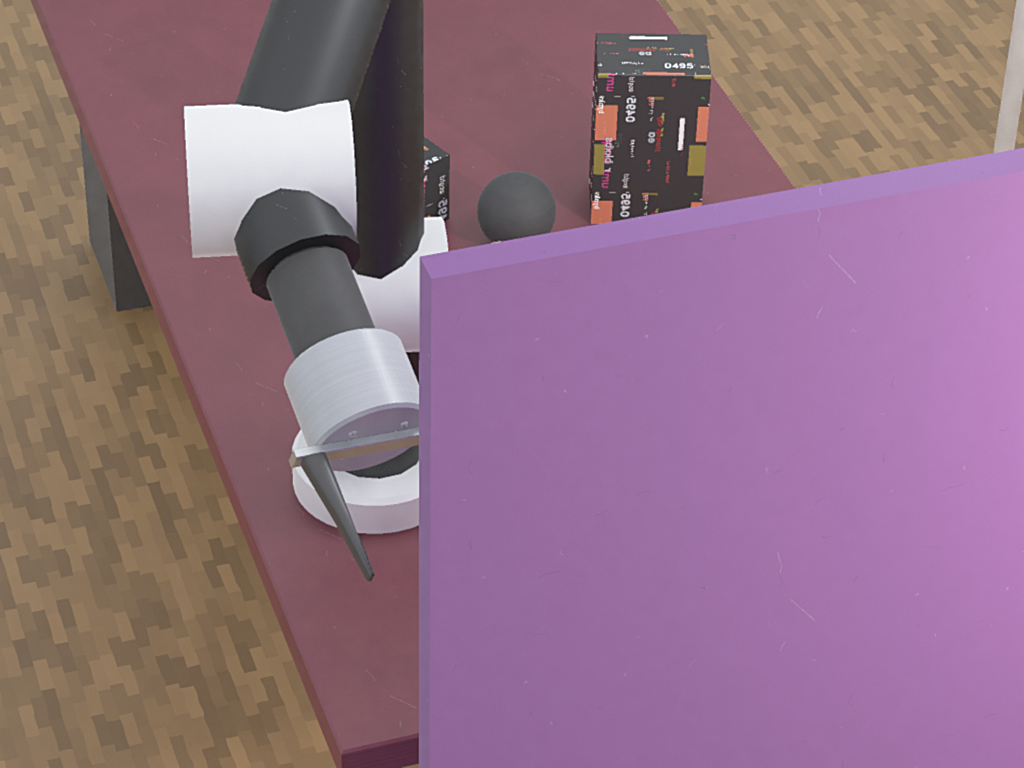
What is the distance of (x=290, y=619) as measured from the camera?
2011 millimetres

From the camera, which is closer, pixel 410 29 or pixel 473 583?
pixel 473 583

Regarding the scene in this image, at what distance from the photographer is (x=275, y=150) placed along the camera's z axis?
173.8 centimetres

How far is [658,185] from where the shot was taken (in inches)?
93.75

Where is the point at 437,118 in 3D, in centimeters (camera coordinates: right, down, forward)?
(-6.7, -23.9, 253.2)

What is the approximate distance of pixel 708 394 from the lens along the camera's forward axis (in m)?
1.500

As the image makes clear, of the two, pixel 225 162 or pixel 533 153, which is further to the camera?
pixel 533 153

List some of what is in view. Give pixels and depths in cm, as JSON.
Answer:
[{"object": "ball", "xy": [516, 207], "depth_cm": 232.8}]

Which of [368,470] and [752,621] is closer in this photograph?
[752,621]

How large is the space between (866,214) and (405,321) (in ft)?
1.916

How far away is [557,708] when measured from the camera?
160.9 centimetres

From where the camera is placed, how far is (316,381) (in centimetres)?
168.2

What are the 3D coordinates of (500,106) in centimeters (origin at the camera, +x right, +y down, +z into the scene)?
(-1.0, -25.2, 255.0)

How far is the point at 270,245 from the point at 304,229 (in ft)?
0.076

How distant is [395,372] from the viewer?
168.6 cm

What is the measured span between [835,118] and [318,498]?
83.97 inches

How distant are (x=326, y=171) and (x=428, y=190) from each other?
633mm

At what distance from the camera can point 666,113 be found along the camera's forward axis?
2337 mm
